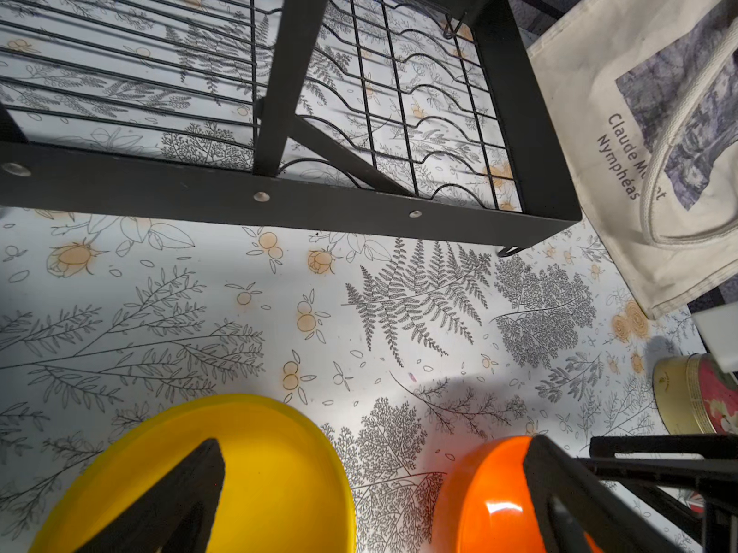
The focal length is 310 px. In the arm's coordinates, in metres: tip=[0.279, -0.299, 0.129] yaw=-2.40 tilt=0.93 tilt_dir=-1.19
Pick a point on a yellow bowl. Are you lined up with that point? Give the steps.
Yellow bowl: at (285, 502)
Spot straight below the gripper: (319, 435)
Gap right in the picture: about -0.007 m
Gap up in the picture: about -0.029 m
Picture right, in the arm's axes = (cos(yaw), sin(yaw)) = (cos(-2.40), sin(-2.40)) = (-0.737, -0.675)
Picture up, in the arm's axes = (-sin(yaw), cos(yaw)) = (0.675, -0.737)
Move = gap right * picture right + gap up * picture up = -0.007 * (-0.737, -0.675) + (-0.029) * (0.675, -0.737) = (-0.014, 0.026) m
Target = tip + move = (0.279, -0.299) + (-0.014, 0.026) = (0.265, -0.273) m
Distance to move = sqrt((-0.014)^2 + 0.026^2) = 0.030 m
Lined up (within 0.02 m)? 0.030 >= 0.02, so no
